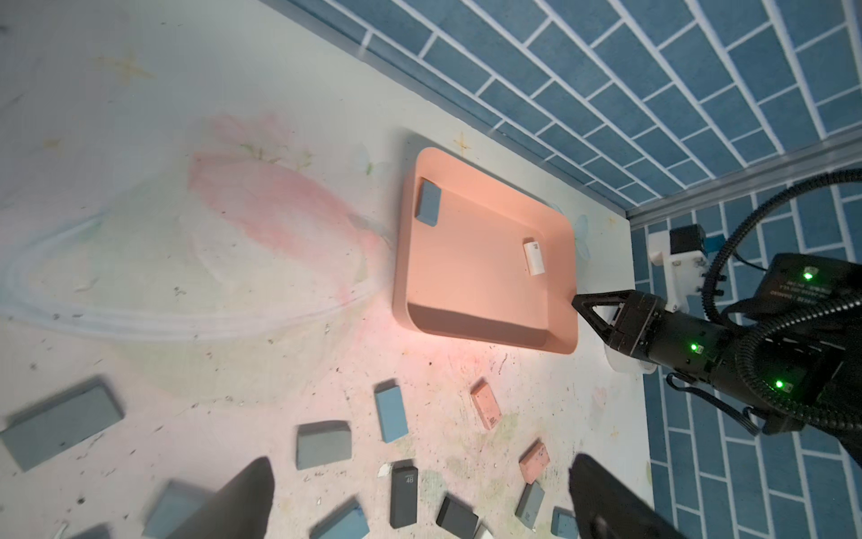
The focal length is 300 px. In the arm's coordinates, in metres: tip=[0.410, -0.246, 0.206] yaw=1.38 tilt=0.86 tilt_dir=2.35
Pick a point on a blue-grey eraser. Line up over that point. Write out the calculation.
Blue-grey eraser: at (429, 204)
Going straight down, the gripper lands at: (294, 395)
Offset right in the picture: about 0.130 m
Offset up in the picture: about 0.190 m
Picture right, in the arm's axes = (cos(yaw), sin(yaw)) = (cos(1.38), sin(1.38)) = (0.190, 0.982)
Picture up, in the arm's axes = (-sin(yaw), cos(yaw)) = (-0.982, 0.190)
Move = offset right * picture right + offset up * picture up = 0.130 * (0.190, 0.982) + 0.190 * (-0.982, 0.190) = (-0.162, 0.164) m
New position = tip + move = (0.410, -0.246) + (-0.162, 0.164) = (0.248, -0.082) m
Length of the move = sqrt((-0.162)^2 + 0.164^2) = 0.231 m
Lined up already (within 0.02 m)? 0.231 >= 0.02, so no
